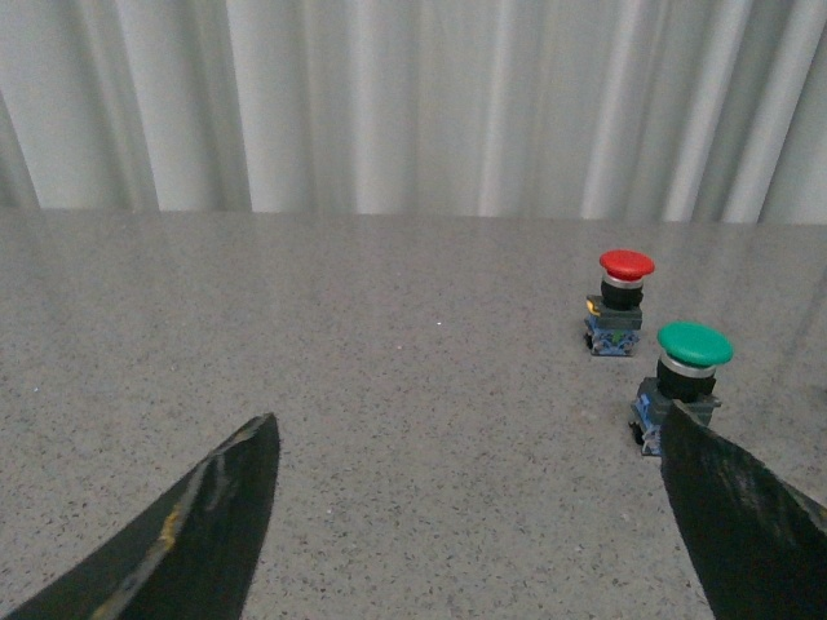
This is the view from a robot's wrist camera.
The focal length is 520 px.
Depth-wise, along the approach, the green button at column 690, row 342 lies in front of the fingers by 5.9 in.
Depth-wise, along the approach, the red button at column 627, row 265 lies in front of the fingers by 10.1 in.
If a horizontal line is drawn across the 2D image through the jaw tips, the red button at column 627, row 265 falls above it.
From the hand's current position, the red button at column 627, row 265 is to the right.
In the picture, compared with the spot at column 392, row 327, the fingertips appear lower.
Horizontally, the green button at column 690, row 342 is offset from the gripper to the right.
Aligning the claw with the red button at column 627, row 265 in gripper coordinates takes 5.6 in right and 3.2 in down.
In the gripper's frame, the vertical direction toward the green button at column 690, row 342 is down.
